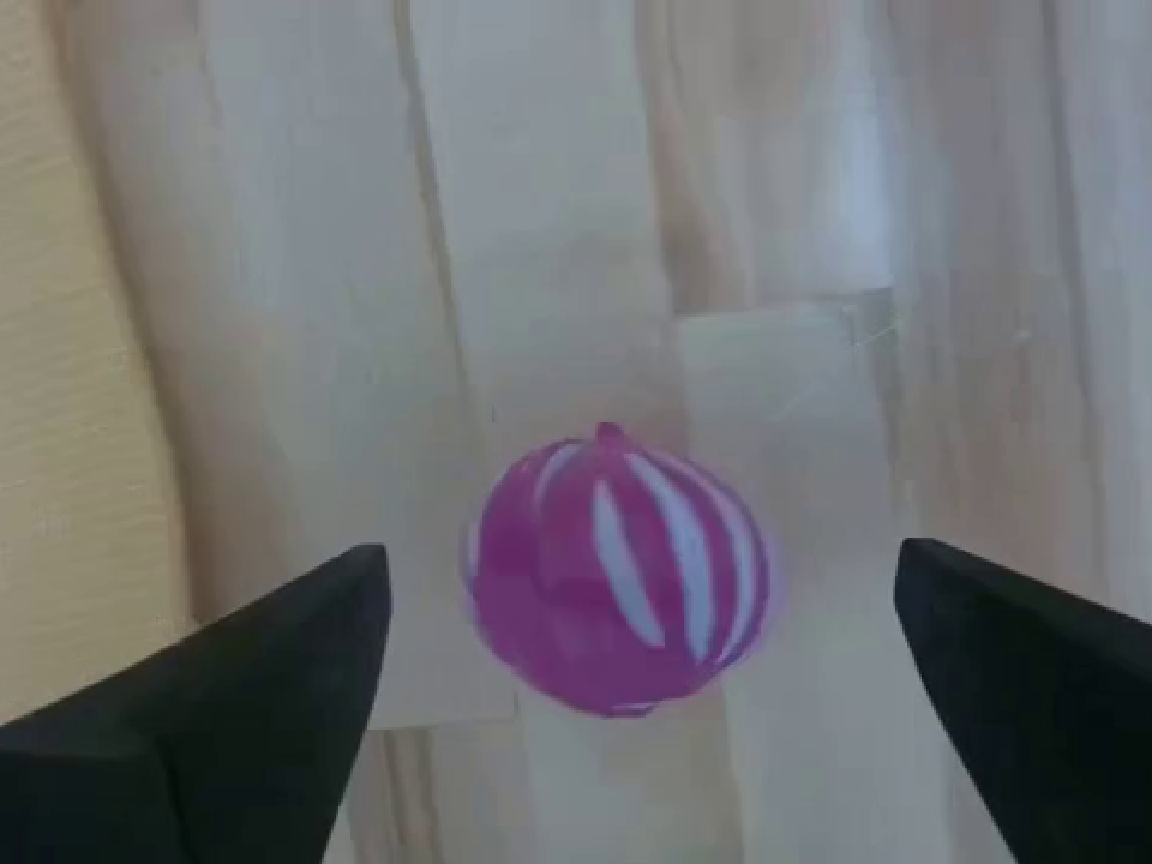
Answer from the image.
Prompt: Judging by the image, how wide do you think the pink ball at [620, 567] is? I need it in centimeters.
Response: 4.7

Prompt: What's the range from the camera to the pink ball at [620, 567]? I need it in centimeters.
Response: 11.5

